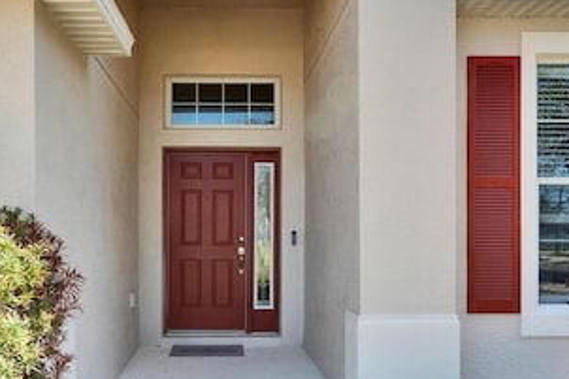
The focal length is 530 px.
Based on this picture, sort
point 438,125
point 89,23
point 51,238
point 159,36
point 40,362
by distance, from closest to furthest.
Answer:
point 40,362, point 51,238, point 89,23, point 438,125, point 159,36

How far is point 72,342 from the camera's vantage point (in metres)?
3.24

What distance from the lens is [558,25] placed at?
15.4ft

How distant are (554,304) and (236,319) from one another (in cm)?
333

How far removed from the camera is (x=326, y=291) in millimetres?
4996

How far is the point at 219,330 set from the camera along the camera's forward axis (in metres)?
6.23

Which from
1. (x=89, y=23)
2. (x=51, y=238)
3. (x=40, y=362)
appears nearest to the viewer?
(x=40, y=362)

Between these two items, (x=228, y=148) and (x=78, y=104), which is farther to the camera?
(x=228, y=148)

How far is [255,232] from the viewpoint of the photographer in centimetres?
634

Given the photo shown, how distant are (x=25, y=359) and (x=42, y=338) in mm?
410

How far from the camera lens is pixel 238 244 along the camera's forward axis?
6308 mm

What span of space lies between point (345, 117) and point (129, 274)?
2.77 m

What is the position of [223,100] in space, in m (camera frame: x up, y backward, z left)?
(1.05, -6.39, 0.76)

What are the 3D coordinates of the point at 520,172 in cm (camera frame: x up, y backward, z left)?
(12, -460, -192)

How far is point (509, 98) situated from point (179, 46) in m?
3.65

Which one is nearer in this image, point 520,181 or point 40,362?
point 40,362

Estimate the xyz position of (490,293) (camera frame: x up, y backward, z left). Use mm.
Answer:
(-863, -4465, -1669)

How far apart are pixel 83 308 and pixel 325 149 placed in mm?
2723

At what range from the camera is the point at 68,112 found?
11.5 ft

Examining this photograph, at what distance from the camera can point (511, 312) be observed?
4.48 meters

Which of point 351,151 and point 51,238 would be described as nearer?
point 51,238

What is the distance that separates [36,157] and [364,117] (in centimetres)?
231

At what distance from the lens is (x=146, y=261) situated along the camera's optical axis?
19.8ft
